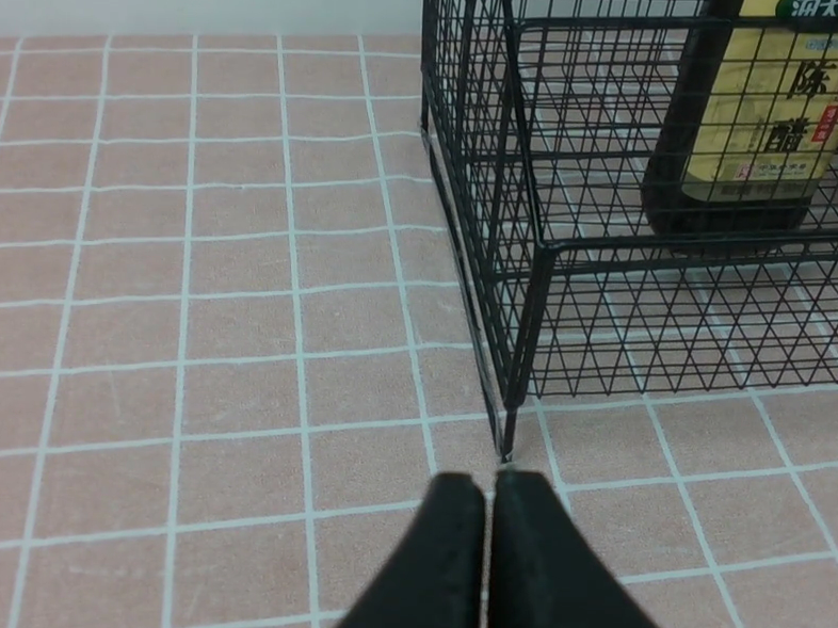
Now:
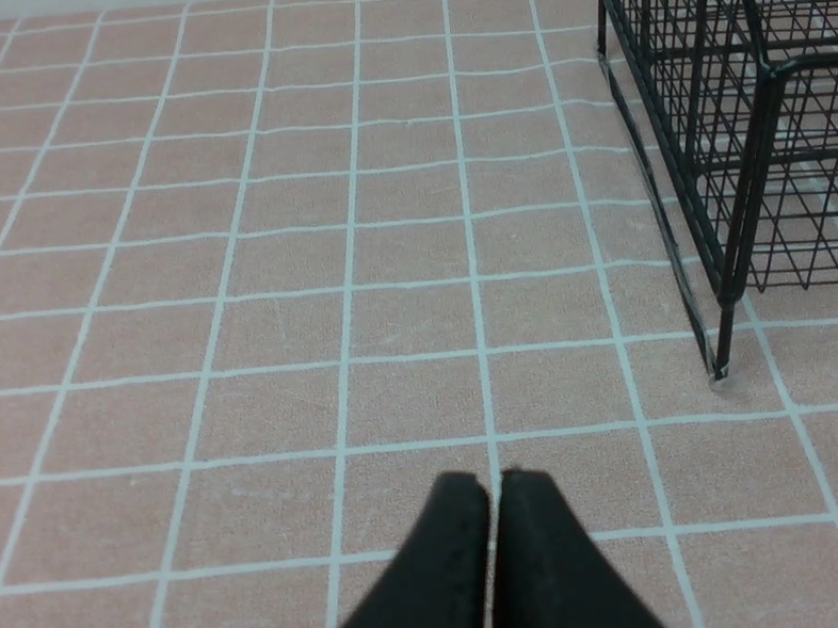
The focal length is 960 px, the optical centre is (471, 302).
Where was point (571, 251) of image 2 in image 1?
[388, 331]
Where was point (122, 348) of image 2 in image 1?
out of view
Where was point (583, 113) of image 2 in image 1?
[405, 190]
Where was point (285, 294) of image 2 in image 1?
[120, 367]
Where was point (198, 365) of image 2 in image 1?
[35, 440]
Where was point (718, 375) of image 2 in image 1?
[504, 458]
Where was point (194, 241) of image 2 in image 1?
[30, 308]
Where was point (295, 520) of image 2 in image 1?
[130, 596]
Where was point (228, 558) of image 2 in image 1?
out of view
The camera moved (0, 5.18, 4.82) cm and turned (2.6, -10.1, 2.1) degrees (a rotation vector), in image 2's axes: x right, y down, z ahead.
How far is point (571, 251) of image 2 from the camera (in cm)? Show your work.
Match in image 1: (388, 331)
Lens distortion: small
With the camera's turn undone = (388, 331) rotated by (-2.6, 10.1, -2.1) degrees = (560, 375)
Disparity in y = 375 − 251 = 124 px
Pixels from centre = 375 − 302 = 73 px
Depth = (focal length × move down − pixels from centre × move ahead) / disparity = (960 × 5.18 − 73 × 4.82) / 124 = (4972.8 − 351.86) / 124 = 4620.94 / 124 = 37.3 cm
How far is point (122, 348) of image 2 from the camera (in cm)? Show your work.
Match in image 1: out of view, so can't triangulate
Depth by eye ≈ 34.7 cm
